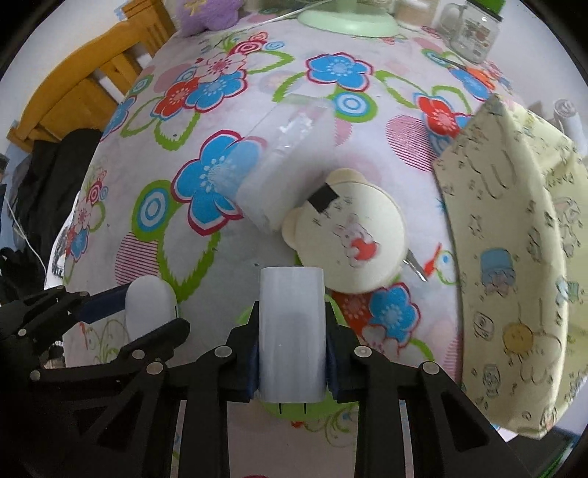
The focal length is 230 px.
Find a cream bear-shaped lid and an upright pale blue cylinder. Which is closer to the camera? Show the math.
Cream bear-shaped lid: at (349, 231), depth ≈ 13.9 cm
Upright pale blue cylinder: at (291, 331), depth ≈ 8.3 cm
Comparison: 8.3 < 13.9
Answer: upright pale blue cylinder
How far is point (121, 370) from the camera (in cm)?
6.8
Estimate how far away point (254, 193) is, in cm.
10.9
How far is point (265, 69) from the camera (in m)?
0.194
